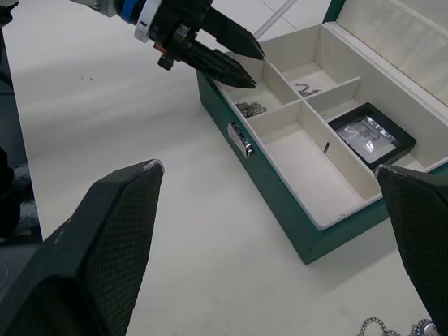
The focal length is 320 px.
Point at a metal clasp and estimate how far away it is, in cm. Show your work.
Position in the image: (236, 135)
Endpoints: (228, 124), (251, 155)
Apparent size = √((251 − 228)² + (155 − 124)²) = 39 px
Real size ≈ 3.5 cm
Depth = focal length × real size / apparent size = 320 × 3.5 / 39 = 28.7 cm
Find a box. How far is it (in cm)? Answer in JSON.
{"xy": [397, 46], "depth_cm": 32.2}
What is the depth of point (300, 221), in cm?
23.6
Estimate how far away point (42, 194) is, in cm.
29.4
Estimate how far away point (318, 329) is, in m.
0.232
